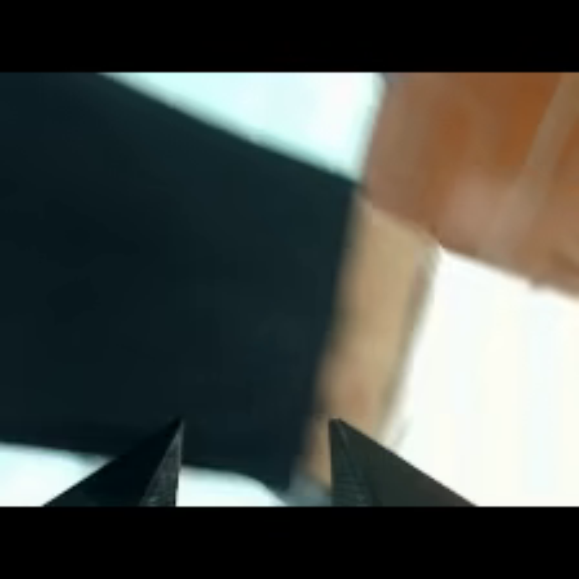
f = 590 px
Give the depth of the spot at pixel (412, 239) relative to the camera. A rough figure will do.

43 cm.

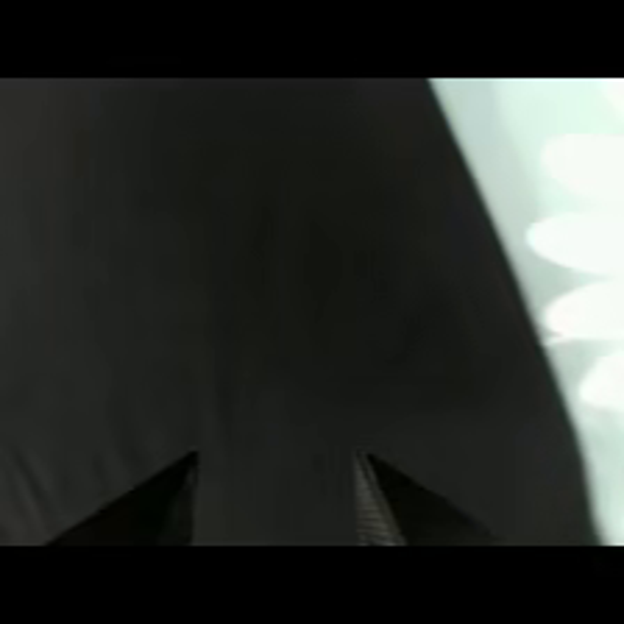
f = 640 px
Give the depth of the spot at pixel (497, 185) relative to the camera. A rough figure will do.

18 cm.

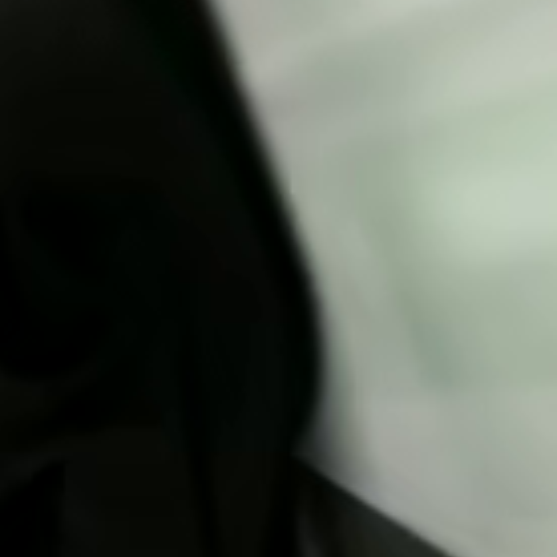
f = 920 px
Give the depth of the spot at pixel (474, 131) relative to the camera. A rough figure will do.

13 cm.

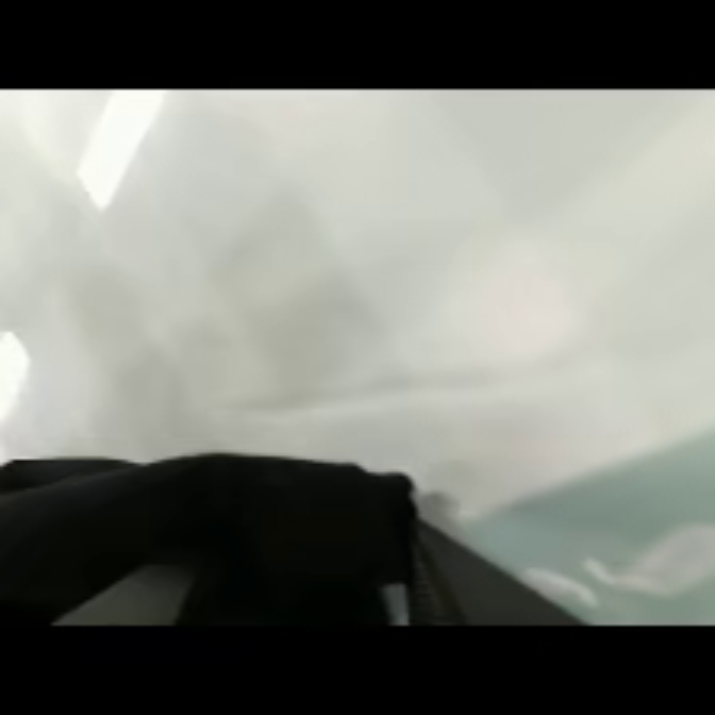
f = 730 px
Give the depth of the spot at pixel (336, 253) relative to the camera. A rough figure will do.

17 cm.

